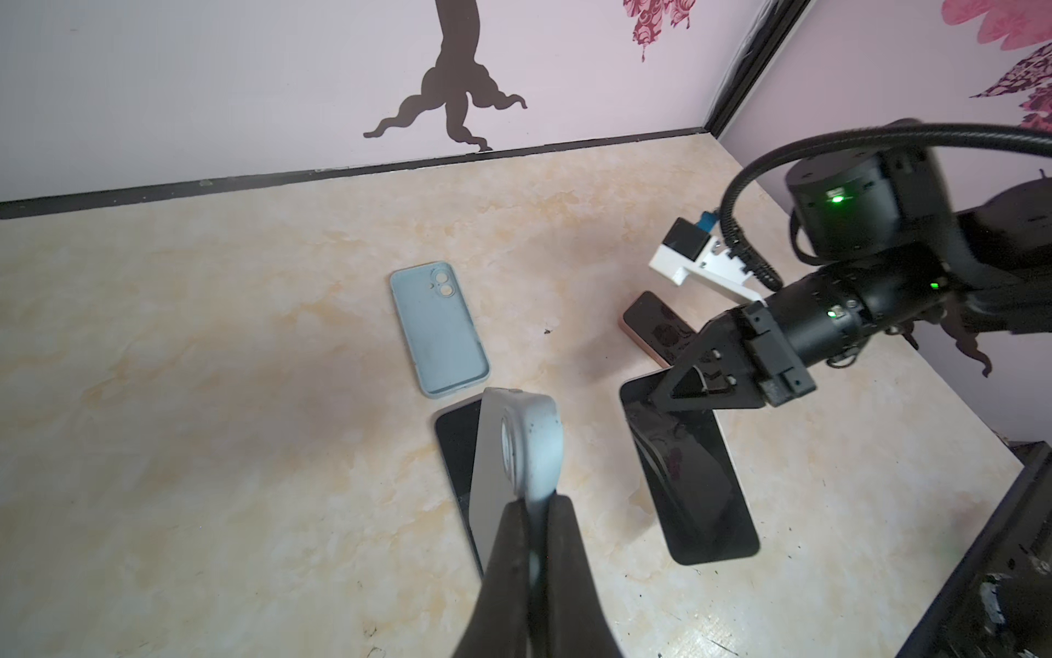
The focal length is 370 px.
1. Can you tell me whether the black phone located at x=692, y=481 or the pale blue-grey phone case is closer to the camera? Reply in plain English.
Between the black phone located at x=692, y=481 and the pale blue-grey phone case, the one more in the foreground is the black phone.
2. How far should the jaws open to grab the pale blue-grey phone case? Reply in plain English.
Width-wise, the pale blue-grey phone case comes in at 7 centimeters.
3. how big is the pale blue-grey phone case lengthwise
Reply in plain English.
The length of the pale blue-grey phone case is about 15 centimeters.
